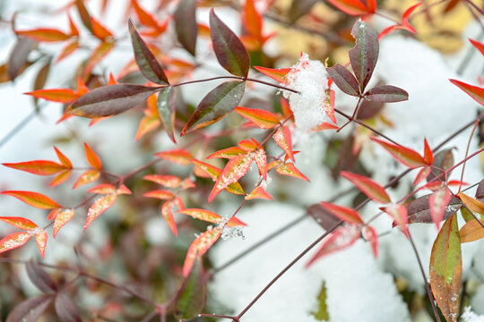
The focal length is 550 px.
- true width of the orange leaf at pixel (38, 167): 0.8 cm
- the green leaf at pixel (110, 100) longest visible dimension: 4.8 cm
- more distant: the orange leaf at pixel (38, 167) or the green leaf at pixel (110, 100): the orange leaf
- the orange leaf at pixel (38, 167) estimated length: 3.6 cm
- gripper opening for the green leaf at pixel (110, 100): 1.5 cm
